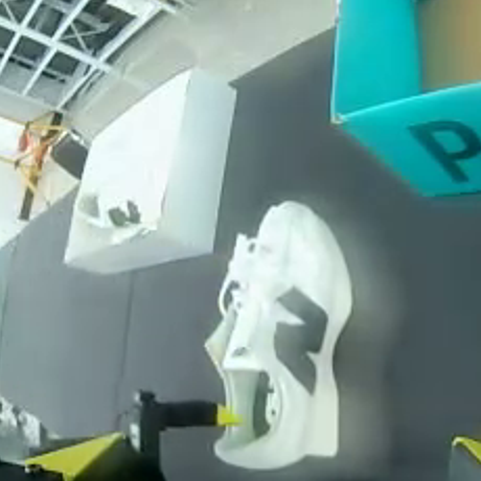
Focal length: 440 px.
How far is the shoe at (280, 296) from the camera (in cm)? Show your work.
Real span ~ 27.8 cm
Edges: (264, 467), (290, 204)
Span in pixels = sqrt((290 - 264)**2 + (467 - 204)**2) = 264 px
Depth = focal length * real span / span in pixels = 440 * 27.8 / 264 = 46.3 cm
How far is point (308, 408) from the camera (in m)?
0.412
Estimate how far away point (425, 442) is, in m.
0.380
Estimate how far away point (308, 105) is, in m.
0.576
